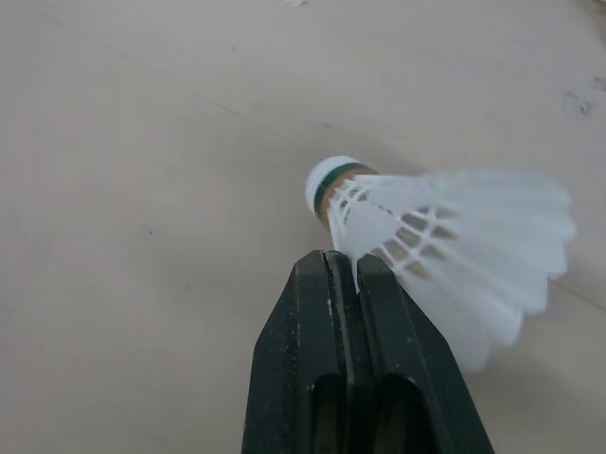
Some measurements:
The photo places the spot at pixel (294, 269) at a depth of 7.9 cm.
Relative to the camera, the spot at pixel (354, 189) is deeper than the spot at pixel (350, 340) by 5.7 cm.
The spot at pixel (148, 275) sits 11.5 cm from the camera.
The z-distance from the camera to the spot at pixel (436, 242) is 12.1 cm.
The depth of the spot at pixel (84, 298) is 11.0 cm.
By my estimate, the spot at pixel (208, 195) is 13.4 cm from the camera.
